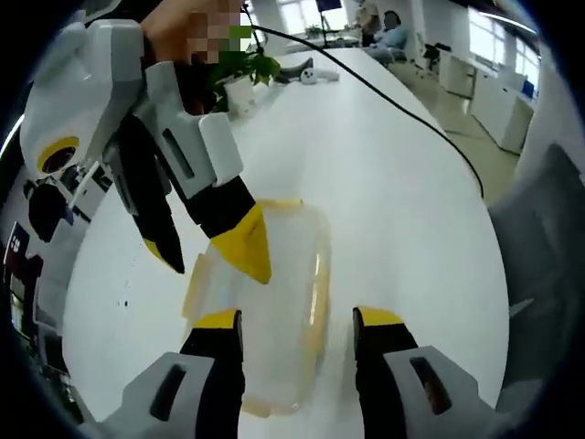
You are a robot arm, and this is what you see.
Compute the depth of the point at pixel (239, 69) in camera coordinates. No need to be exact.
About 402 mm.
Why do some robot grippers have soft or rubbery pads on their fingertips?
Soft pads add grip and help the robot hold objects without slipping or damaging them.
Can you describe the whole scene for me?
A wide-angle view shows a long white table in a bright office, with a clear plastic container that has yellowish edges lying on it. Grippers with yellow tips reach in from the left and the bottom of the view. Farther back are a green plant, a black cable, more white furniture and a couple of people near the windows.
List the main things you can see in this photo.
Robot grippers, clear container, white table, black cable, plant, people
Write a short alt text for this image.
Robot grippers over a clear container on a white table
